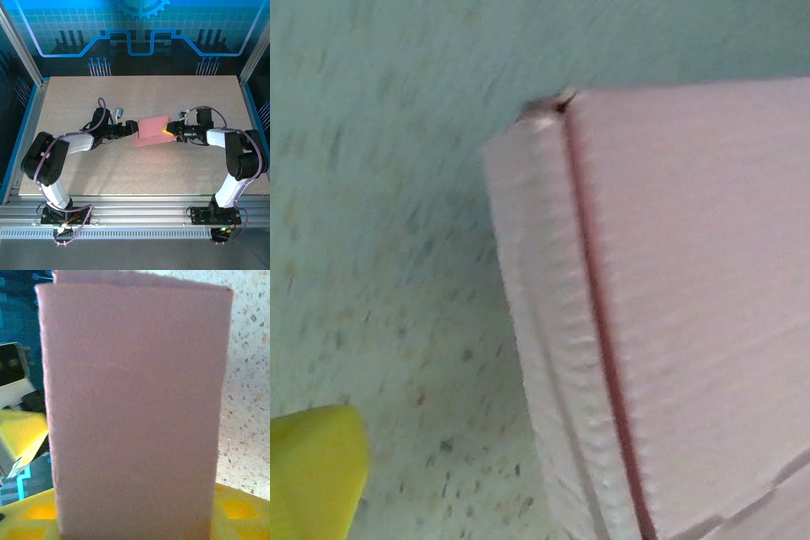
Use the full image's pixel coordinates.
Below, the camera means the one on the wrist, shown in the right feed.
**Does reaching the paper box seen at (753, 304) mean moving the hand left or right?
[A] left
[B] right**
B

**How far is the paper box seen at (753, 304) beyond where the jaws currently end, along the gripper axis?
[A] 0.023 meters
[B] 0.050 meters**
B

